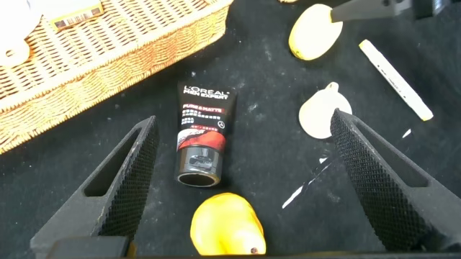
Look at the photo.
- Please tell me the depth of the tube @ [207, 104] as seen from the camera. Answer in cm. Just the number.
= 27.6
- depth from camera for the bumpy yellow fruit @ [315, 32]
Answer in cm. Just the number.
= 30.6
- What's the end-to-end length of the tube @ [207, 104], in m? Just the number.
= 0.122
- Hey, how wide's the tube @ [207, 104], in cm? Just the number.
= 5.2
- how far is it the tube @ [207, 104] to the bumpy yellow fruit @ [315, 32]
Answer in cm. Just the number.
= 17.5
